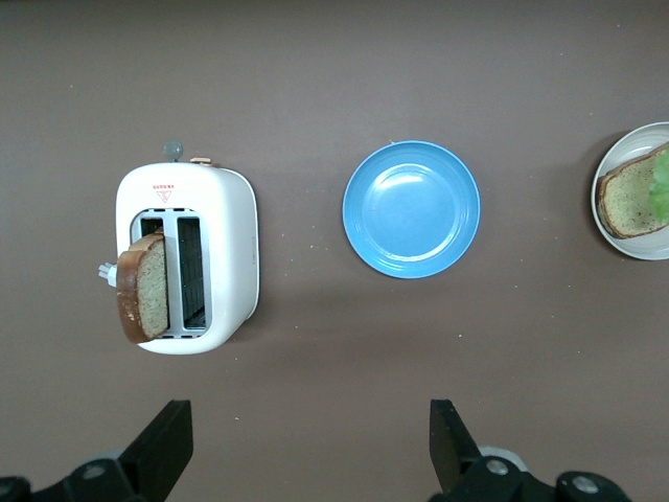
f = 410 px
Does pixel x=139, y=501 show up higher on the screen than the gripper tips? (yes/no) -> No.
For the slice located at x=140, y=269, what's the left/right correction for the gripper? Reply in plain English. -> To be in line with the slice located at x=140, y=269, the fingertips should slide 18.4 cm to the left.
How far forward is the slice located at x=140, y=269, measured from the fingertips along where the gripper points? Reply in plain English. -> Looking down the gripper's axis, the fingertips are behind the slice located at x=140, y=269 by 23.5 cm.
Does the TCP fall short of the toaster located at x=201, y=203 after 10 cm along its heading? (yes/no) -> Yes
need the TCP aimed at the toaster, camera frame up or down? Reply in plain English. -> In the camera picture, the jaws need to travel toward the toaster by going up.
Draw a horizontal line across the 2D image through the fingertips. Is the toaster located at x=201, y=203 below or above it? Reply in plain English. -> The toaster located at x=201, y=203 appears above the fingertips in the 2D image.
